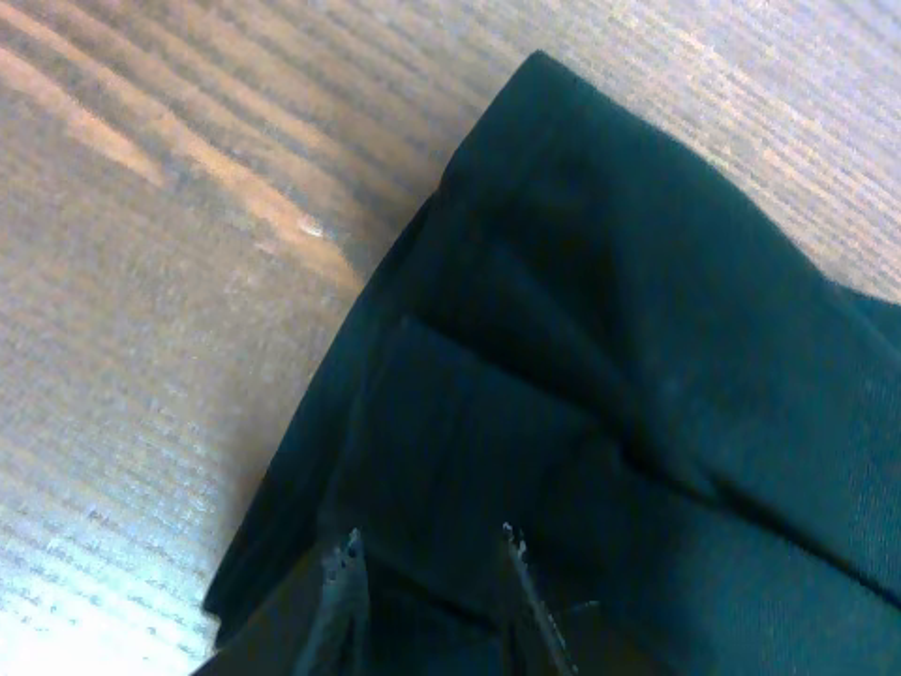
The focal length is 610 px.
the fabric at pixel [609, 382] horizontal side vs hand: right
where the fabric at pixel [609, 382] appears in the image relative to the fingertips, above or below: above
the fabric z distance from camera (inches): 6.2
